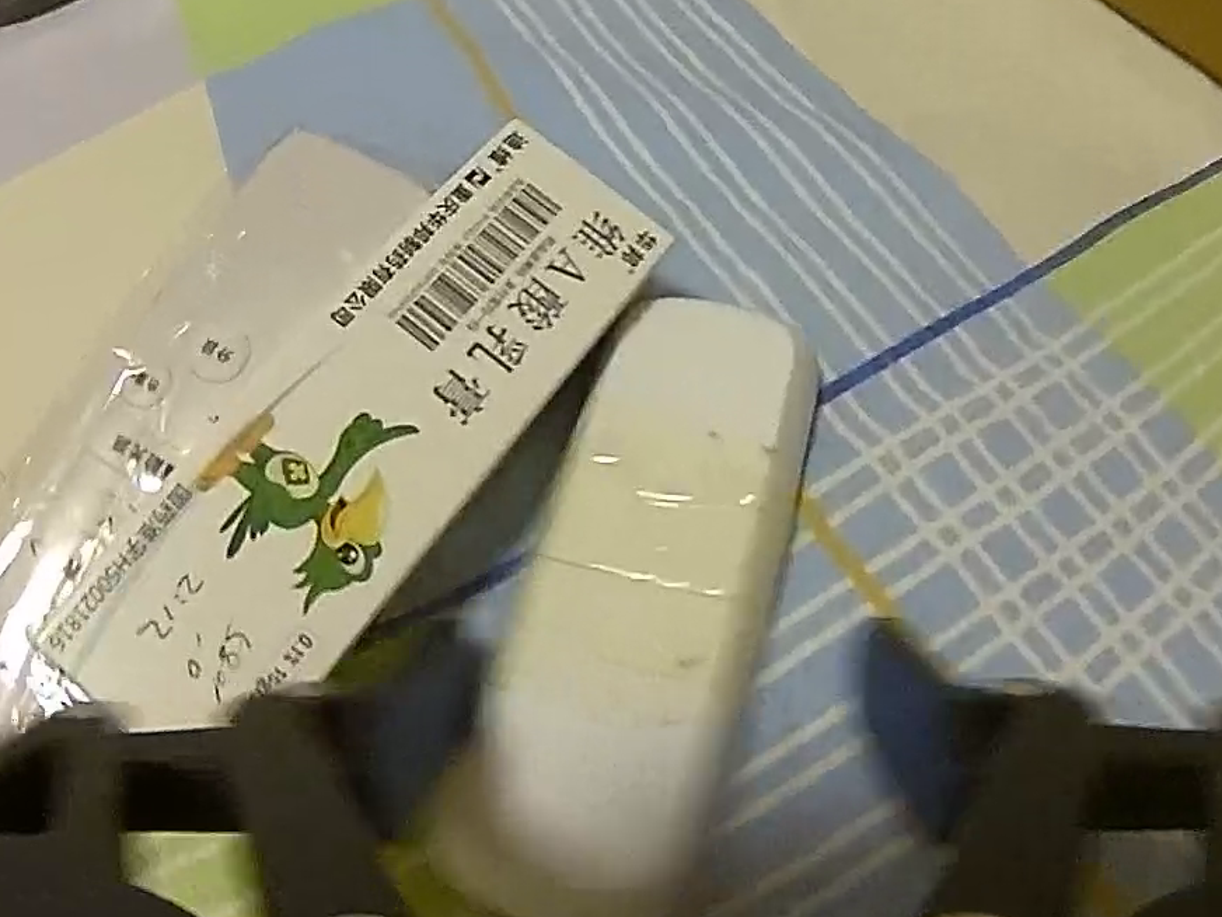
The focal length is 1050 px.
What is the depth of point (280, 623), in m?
0.143
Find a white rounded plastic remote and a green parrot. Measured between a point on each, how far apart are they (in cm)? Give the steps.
White rounded plastic remote: pixel (656, 561), depth ≈ 16.1 cm
Green parrot: pixel (397, 435), depth ≈ 15.8 cm
Gap in the image plane ≈ 4.5 cm
Depth gap = 16.1 - 15.8 = 0.3 cm
Distance = √(gap in the image plane² + depth gap²) = √(4.5² + 0.3²) = 4.5 cm
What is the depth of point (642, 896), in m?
0.135
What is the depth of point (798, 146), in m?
0.235
